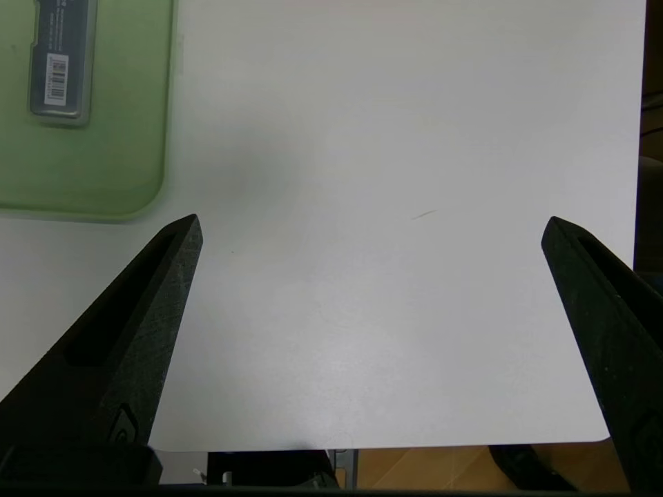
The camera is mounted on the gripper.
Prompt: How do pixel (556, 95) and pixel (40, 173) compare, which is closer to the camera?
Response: Pixel (40, 173)

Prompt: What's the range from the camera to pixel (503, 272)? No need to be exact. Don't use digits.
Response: Thirty-eight centimetres

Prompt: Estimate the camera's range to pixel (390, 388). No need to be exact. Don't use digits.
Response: Thirty-six centimetres

